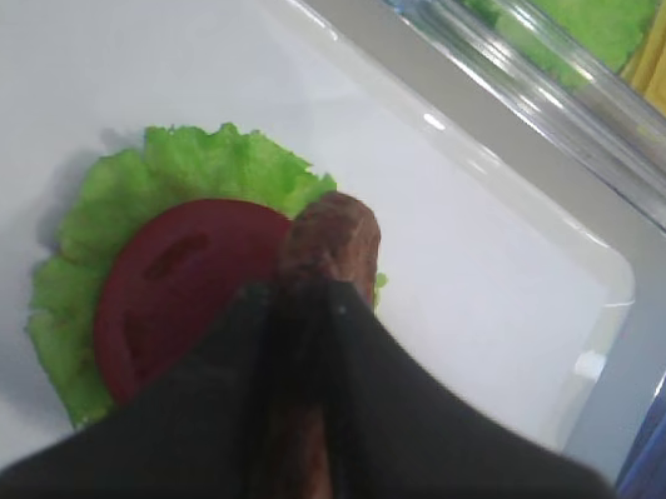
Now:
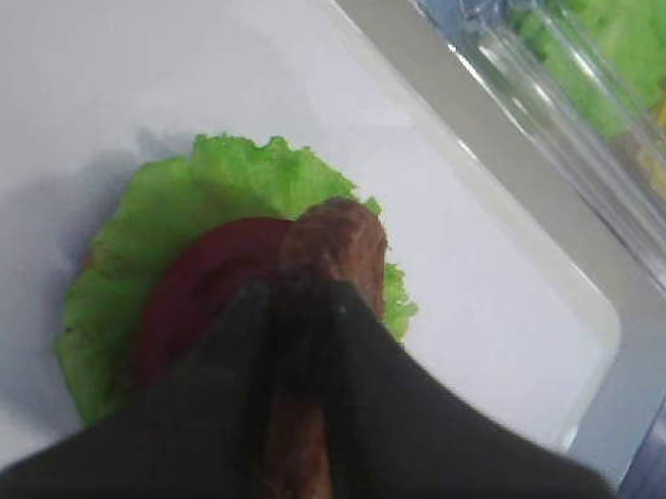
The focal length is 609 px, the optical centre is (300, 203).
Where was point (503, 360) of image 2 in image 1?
[504, 319]
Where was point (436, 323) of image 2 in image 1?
[428, 287]
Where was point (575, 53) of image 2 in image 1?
[514, 13]
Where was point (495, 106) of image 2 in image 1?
[459, 71]
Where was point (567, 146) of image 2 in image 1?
[538, 101]
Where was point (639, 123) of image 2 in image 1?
[591, 69]
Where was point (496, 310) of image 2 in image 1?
[491, 270]
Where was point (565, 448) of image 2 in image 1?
[580, 401]
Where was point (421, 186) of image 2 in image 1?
[399, 157]
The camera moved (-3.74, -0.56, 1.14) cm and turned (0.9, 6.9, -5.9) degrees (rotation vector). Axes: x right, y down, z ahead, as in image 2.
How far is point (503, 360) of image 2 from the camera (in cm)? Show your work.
Match in image 1: (504, 319)
Lens distortion: small
With the camera's turn undone = (504, 319) rotated by (-0.9, -6.9, 5.9) degrees = (413, 341)
Shift in x = 413 - 503 = -90 px
Pixels from centre = 413 - 300 = 113 px
Depth = (focal length * move right - pixels from centre * move ahead) / shift = (609 * (-3.74) - 113 * 1.14) / (-90) = (-2277.66 - 128.82) / (-90) = -2406.48 / (-90) = 26.7 cm
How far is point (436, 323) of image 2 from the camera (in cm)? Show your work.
Match in image 1: (428, 287)
Lens distortion: small
With the camera's turn undone = (428, 287) rotated by (-0.9, -6.9, 5.9) degrees = (344, 304)
Shift in x = 344 - 436 = -92 px
Pixels from centre = 344 - 300 = 44 px
Depth = (focal length * move right - pixels from centre * move ahead) / shift = (609 * (-3.74) - 44 * 1.14) / (-92) = (-2277.66 - 50.16) / (-92) = -2327.82 / (-92) = 25.3 cm
